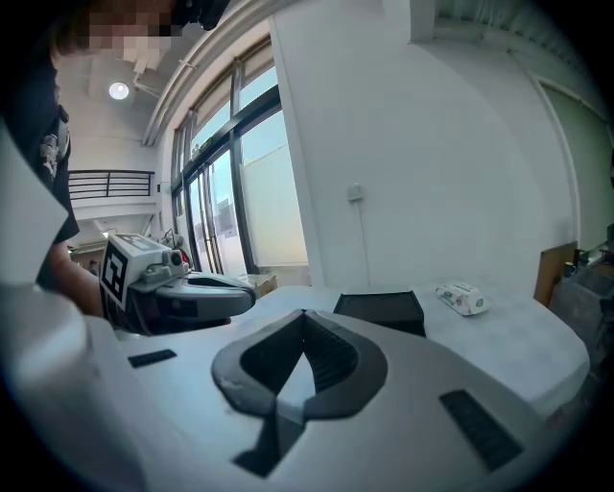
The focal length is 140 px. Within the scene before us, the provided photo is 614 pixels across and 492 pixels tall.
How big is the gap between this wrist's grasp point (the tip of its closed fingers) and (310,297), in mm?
619

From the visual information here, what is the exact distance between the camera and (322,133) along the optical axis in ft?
2.68

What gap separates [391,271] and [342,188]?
56.9cm

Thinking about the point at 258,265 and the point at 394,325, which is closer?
the point at 394,325

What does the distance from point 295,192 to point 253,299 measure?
1304 millimetres

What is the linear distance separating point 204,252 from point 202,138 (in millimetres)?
2113

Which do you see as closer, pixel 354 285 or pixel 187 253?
pixel 354 285

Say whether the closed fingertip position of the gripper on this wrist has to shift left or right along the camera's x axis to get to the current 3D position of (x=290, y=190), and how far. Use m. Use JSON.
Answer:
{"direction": "left", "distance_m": 0.157}

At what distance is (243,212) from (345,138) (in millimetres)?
1367

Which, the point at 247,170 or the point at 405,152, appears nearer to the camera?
the point at 405,152

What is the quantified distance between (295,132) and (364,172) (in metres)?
0.58

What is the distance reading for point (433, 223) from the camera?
25.10 inches

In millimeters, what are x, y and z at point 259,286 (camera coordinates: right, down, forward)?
(-391, 358, 1127)

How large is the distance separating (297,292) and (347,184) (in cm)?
69.2

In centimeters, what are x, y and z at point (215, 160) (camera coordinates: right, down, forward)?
(-143.2, -128.1, 186.2)

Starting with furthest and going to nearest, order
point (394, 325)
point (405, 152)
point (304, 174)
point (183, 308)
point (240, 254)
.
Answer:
point (240, 254)
point (304, 174)
point (405, 152)
point (394, 325)
point (183, 308)

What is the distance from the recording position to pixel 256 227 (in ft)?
5.29

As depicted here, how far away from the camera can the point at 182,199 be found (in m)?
2.48

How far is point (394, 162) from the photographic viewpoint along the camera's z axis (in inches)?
26.70

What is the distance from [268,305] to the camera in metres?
0.67

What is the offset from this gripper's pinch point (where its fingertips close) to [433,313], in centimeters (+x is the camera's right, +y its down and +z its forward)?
(40.7, 17.1, 24.0)

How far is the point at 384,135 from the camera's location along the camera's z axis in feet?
2.20

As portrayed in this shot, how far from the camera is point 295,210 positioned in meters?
1.35

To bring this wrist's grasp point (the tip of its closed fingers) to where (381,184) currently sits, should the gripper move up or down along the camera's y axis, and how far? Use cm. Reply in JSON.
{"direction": "up", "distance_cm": 38.6}

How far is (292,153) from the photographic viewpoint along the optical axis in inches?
36.17

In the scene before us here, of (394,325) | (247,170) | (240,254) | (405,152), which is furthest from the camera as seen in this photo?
(240,254)

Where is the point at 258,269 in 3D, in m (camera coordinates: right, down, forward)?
(-0.602, 0.327, 1.724)
